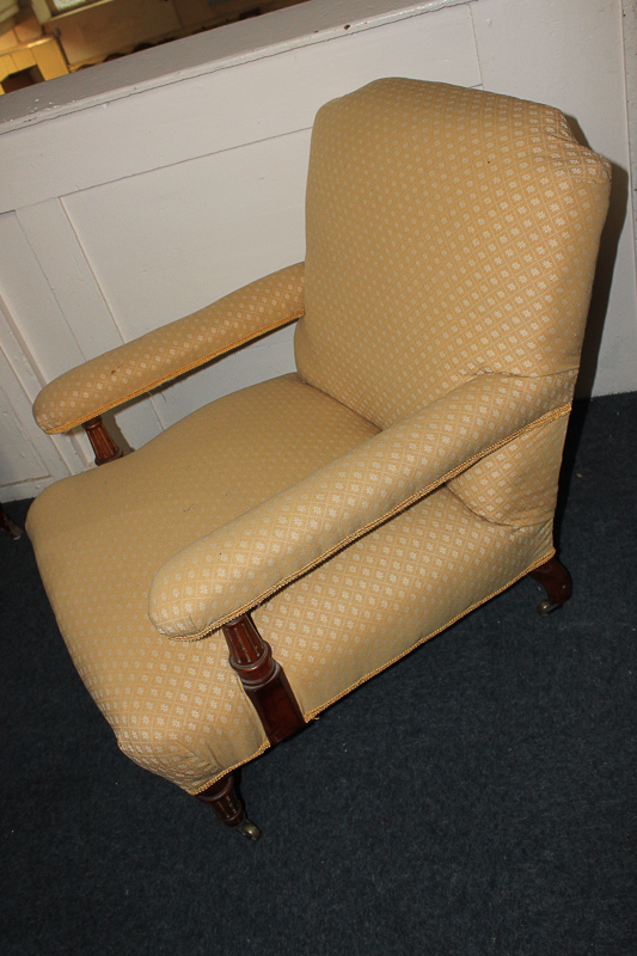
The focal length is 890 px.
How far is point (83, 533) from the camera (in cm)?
132.5
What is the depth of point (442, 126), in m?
1.140
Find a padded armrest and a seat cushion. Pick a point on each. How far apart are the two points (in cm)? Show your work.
Padded armrest: pixel (347, 502), depth ~ 100.8 cm
Seat cushion: pixel (142, 535), depth ~ 127.6 cm
Gap in the image plane ~ 29.0 cm
Depth gap = 127.6 - 100.8 = 26.8 cm
Total distance = sqrt(gap in the image plane**2 + depth gap**2) = sqrt(29.0**2 + 26.8**2) = 39.5 cm
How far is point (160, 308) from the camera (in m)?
1.786
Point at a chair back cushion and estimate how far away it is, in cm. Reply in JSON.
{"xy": [443, 244], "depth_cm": 114.1}
